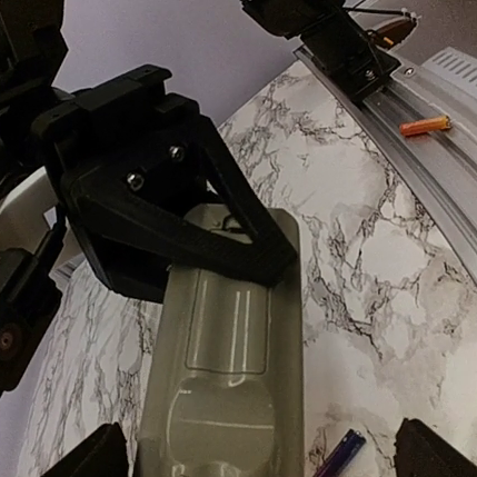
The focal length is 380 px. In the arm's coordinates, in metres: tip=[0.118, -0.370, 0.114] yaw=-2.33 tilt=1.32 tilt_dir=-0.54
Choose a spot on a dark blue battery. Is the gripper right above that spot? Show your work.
Dark blue battery: pixel (343, 454)
Where the gripper would land: (261, 445)
Gap right in the image ≈ -0.028 m, after correcting for the viewing angle (in raw pixels, the point is right of the landing spot)
Gap up in the image ≈ 0.022 m, after correcting for the viewing angle (in raw pixels, the point is below the landing spot)
Image right, in the arm's axes = (cos(yaw), sin(yaw)) = (cos(-2.33), sin(-2.33)) = (-0.688, -0.725)
Image up, in the arm's axes = (-sin(yaw), cos(yaw)) = (0.725, -0.688)
Move = gap right × image right + gap up × image up = -0.028 × (-0.688, -0.725) + 0.022 × (0.725, -0.688) = (0.035, 0.005) m
Goal = tip + move = (0.118, -0.370) + (0.035, 0.005) = (0.153, -0.365) m
Length of the move = √(0.035² + 0.005²) = 0.035 m
Lined up (within 0.02 m)? 0.035 ≥ 0.02, so no
